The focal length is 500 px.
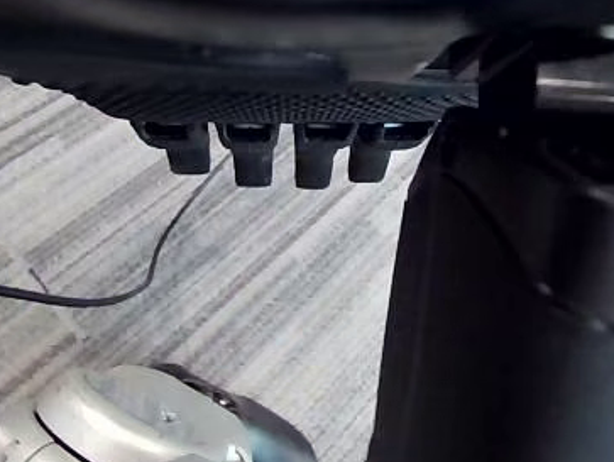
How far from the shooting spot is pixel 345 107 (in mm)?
77

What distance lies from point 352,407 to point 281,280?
0.15 m

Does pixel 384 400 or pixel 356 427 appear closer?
pixel 384 400

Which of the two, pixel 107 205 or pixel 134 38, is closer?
pixel 134 38

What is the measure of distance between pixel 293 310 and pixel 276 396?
0.295 ft

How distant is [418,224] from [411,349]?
0.02 metres

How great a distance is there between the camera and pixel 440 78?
6.4cm

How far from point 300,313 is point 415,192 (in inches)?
19.76

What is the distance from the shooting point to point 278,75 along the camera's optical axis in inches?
2.45

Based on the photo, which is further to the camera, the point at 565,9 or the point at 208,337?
the point at 208,337

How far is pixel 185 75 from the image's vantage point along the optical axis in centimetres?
6.3

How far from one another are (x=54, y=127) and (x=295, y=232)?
29.4 cm

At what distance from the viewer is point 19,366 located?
0.50 m

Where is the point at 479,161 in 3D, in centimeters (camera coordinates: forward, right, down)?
(5.6, 1.9, -0.8)

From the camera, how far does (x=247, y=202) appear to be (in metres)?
0.58

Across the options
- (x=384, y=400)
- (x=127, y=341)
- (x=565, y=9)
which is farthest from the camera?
(x=127, y=341)

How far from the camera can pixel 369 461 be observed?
0.08 meters

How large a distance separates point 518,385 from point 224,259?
20.57 inches

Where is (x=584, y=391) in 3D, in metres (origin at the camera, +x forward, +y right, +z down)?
(0.046, 0.024, 0.014)

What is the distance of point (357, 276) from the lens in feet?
1.92

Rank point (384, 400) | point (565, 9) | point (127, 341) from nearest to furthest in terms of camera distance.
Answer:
1. point (565, 9)
2. point (384, 400)
3. point (127, 341)

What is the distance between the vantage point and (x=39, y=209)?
0.53m

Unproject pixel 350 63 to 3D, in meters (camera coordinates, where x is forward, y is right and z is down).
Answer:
(0.059, 0.005, -0.020)
